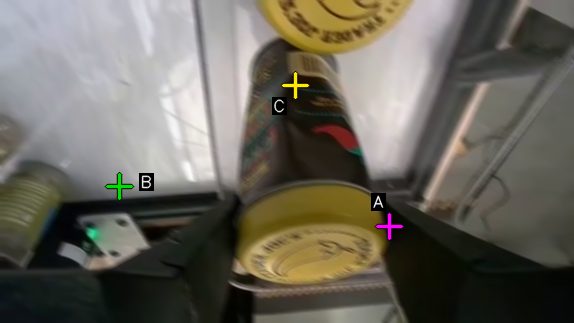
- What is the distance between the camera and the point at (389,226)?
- about 3.6 inches
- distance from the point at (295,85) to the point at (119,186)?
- about 10.2 inches
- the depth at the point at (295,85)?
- about 4.7 inches
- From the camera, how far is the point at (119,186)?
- about 11.9 inches
